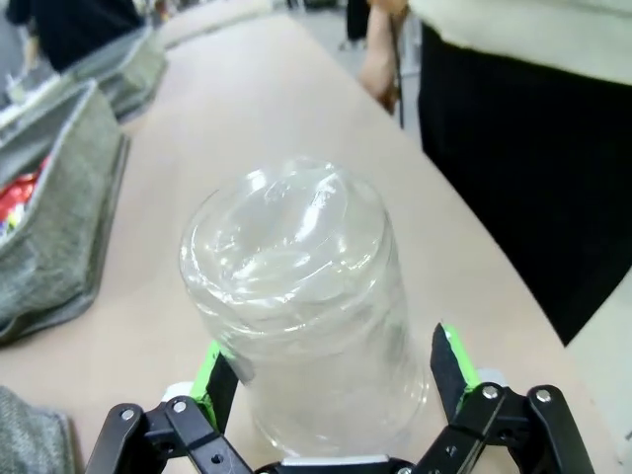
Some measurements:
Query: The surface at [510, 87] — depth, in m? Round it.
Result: 0.23 metres
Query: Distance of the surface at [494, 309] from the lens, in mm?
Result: 175 millimetres
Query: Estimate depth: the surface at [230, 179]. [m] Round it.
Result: 0.30 metres
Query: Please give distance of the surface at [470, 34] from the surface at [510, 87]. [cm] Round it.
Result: 5 centimetres
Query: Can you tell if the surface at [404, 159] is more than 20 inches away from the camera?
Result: no
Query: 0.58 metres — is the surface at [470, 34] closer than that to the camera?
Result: yes
